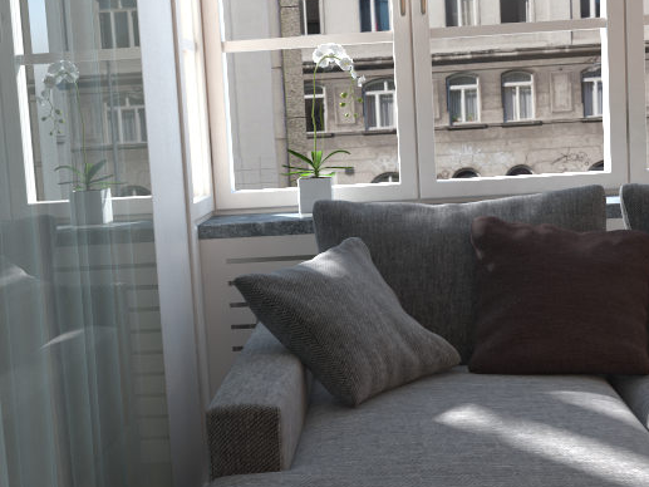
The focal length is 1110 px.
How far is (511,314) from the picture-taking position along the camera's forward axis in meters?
2.87

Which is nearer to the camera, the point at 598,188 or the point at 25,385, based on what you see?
the point at 25,385

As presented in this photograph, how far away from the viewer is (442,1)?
191 feet

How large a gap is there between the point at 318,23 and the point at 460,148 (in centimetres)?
1043

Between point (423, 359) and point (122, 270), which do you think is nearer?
point (122, 270)

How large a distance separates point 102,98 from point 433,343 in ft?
3.47

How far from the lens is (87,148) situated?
2.21m

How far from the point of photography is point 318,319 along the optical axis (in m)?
2.67

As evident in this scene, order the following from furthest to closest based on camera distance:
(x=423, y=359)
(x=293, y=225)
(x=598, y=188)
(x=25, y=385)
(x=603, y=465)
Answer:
(x=293, y=225) → (x=598, y=188) → (x=423, y=359) → (x=603, y=465) → (x=25, y=385)

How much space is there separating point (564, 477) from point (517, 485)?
0.10 meters

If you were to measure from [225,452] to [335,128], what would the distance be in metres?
59.0

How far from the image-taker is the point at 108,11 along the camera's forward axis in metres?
2.45

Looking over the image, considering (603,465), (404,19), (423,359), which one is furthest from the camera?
(404,19)

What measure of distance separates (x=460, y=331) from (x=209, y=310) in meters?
0.87

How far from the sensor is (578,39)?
55.9m

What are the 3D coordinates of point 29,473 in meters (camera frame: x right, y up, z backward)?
(-0.47, -0.37, -1.77)

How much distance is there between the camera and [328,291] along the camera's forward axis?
2737 mm

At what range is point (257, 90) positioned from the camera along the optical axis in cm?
6082

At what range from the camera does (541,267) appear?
2.91 metres

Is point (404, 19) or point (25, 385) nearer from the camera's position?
point (25, 385)

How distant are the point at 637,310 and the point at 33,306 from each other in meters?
1.65

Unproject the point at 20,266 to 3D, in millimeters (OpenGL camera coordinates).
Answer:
(-489, -37, -1783)

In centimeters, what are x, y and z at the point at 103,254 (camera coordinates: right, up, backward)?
(-46, -2, -230)
